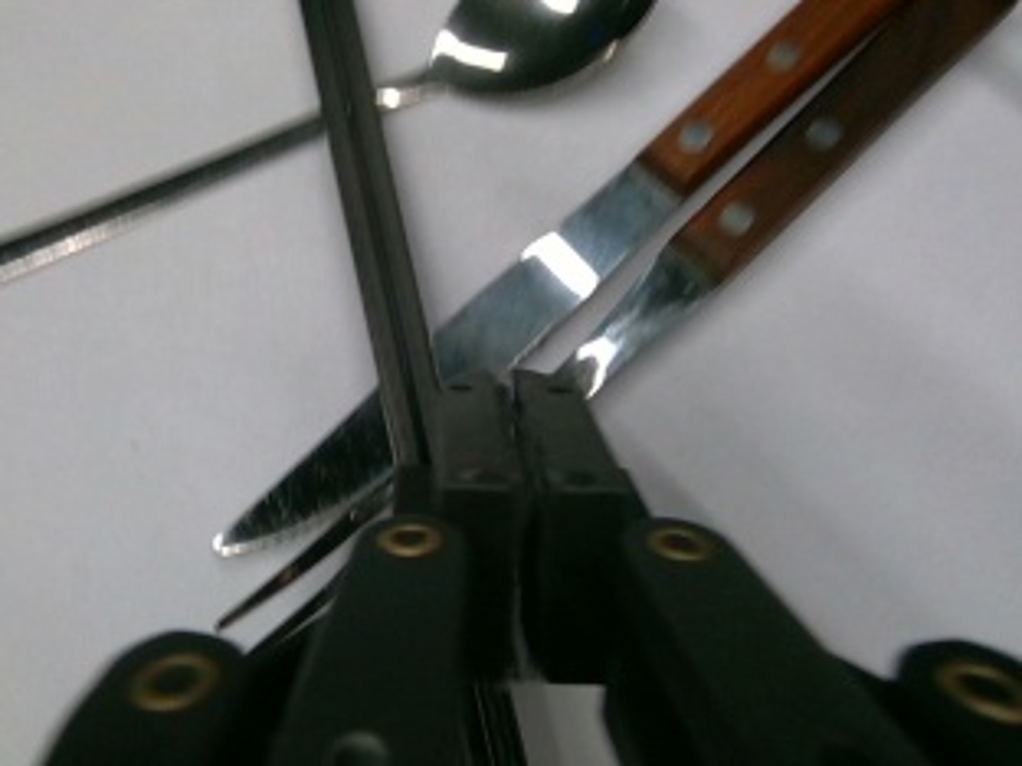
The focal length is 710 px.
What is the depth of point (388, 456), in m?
0.126
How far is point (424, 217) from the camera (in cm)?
14.4
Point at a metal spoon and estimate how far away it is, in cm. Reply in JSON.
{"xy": [532, 31], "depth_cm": 14.6}
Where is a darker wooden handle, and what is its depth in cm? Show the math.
Location: (797, 70)
Edges: (758, 43), (800, 89)
Size in pixels = sqrt((800 - 758)^2 + (89 - 43)^2) = 62 px
Actual size ≈ 1.3 cm
Distance = focal length * actual size / size in pixels = 710 * 1.3 / 62 = 14.9 cm
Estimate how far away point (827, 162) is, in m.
0.135
